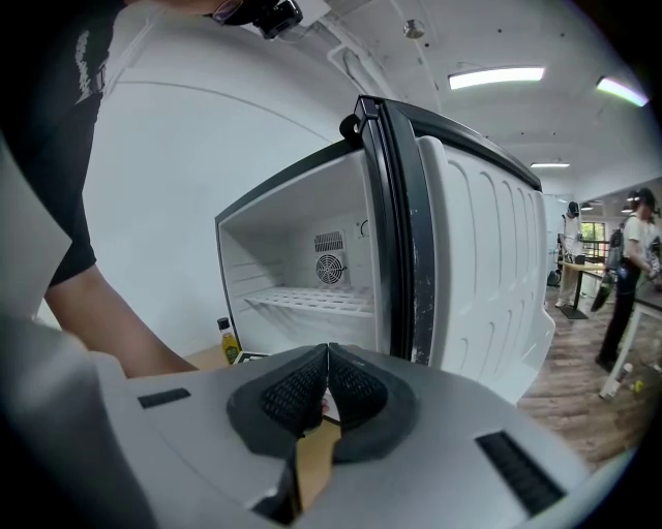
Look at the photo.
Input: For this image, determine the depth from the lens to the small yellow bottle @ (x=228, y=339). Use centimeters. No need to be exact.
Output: 37 centimeters.
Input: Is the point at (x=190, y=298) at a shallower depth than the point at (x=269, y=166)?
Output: Yes.
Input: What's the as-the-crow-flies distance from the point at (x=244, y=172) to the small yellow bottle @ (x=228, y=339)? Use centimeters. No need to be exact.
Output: 77 centimeters.
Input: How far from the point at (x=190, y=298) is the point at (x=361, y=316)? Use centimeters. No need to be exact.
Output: 69 centimeters.
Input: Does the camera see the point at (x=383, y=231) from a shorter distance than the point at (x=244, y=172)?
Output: Yes.
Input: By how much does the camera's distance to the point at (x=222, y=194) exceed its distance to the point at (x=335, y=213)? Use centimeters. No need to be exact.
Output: 26 centimeters.
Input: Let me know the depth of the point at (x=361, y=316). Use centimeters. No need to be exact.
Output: 21 centimeters.
